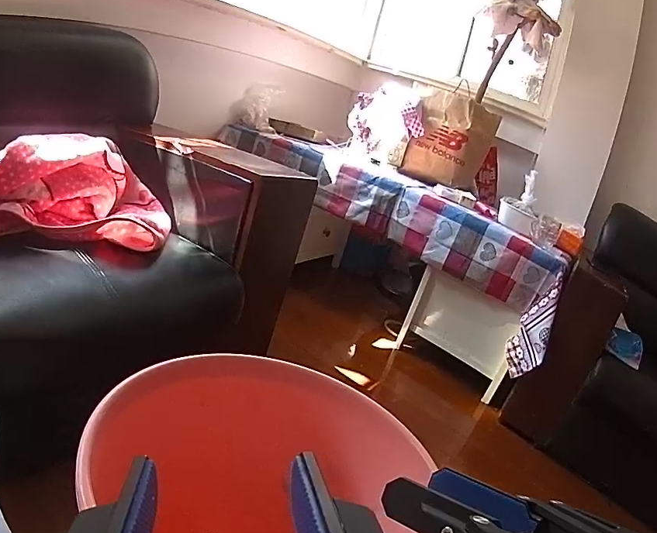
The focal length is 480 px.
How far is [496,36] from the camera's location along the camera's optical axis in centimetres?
174.3

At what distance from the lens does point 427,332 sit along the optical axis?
1.596 m

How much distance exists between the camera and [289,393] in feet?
1.162

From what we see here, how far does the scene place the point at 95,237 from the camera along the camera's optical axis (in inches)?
32.25

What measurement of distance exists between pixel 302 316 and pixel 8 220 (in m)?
1.073

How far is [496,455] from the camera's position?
1.239 m

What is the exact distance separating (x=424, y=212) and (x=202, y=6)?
98.3cm

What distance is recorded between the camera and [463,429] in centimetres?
130.7

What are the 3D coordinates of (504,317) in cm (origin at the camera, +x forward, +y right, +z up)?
(143.6, 56.0, -13.9)

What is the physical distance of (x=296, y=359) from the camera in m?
1.366

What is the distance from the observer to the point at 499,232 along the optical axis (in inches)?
53.87

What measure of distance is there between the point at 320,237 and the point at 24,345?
4.860 feet

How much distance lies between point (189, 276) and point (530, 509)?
0.749 metres

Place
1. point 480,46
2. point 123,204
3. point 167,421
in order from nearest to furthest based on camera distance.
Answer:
1. point 167,421
2. point 123,204
3. point 480,46

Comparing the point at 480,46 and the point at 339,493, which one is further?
the point at 480,46

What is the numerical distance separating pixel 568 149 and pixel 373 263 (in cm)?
103.4

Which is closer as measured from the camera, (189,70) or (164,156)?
(164,156)

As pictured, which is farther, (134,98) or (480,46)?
(480,46)

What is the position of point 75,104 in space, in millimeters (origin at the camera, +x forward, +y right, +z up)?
(1008, -587, 425)

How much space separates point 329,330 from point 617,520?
1154mm

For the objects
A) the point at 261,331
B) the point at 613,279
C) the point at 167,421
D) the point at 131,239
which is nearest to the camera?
the point at 167,421

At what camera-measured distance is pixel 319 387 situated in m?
0.353

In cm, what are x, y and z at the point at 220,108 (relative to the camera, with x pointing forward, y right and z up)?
(176.2, -39.0, 62.4)
